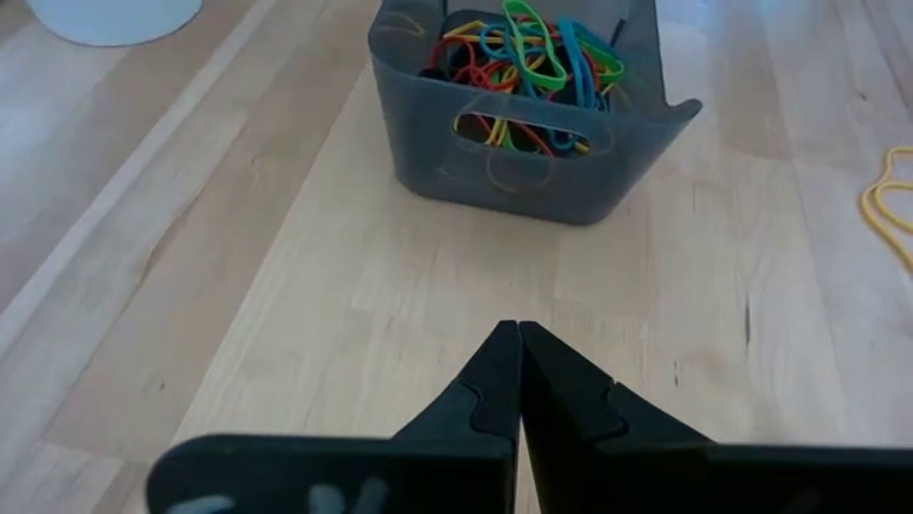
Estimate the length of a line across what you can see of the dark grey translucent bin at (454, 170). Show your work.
Real span ≈ 12.9 cm
Edge pixels: (384, 112), (698, 112)
Span in the image = 698 − 384 = 314 px
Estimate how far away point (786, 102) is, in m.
0.320
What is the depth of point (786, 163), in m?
0.289
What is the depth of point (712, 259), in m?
0.246
